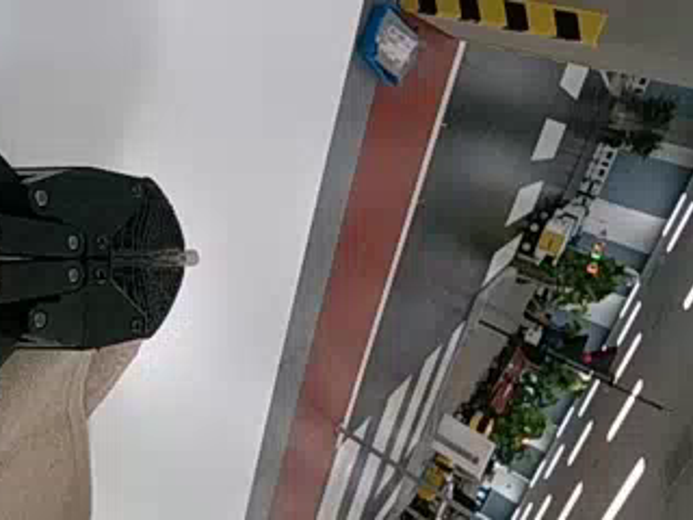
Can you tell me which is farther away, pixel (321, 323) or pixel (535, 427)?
pixel (535, 427)
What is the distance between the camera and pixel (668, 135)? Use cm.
1263
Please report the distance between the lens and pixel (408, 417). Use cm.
596
